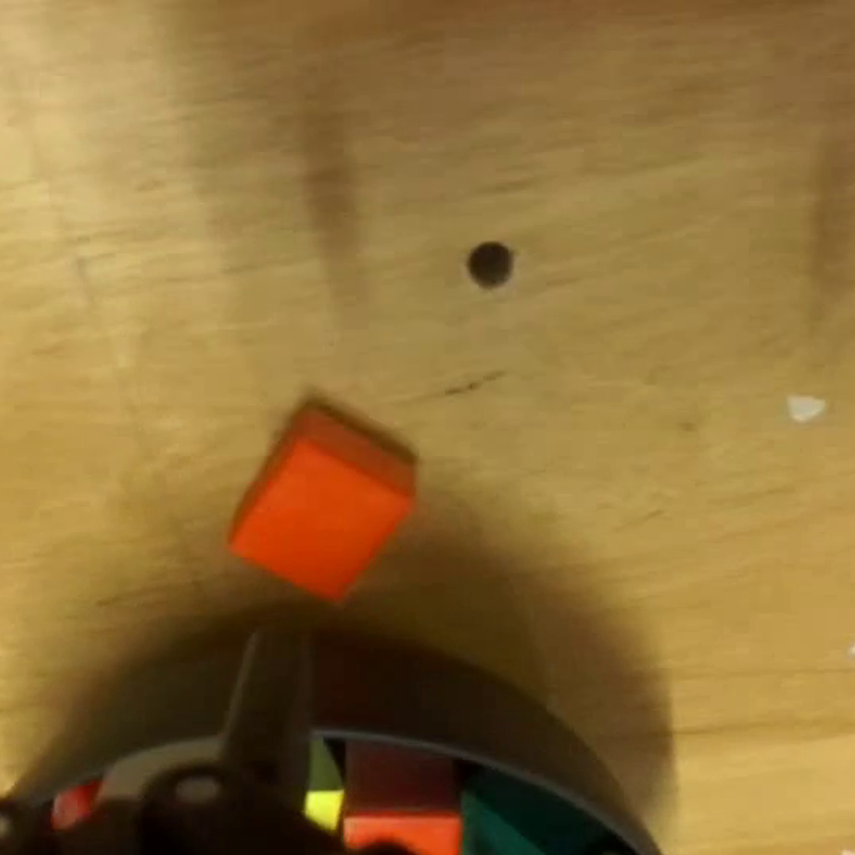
[request] Find the true width of the flatter red-orange block near x=325, y=509. Round it.
[reply] ~3 cm
[request] Depth of the flatter red-orange block near x=325, y=509 from the viewer? Round it.
[reply] ~24 cm
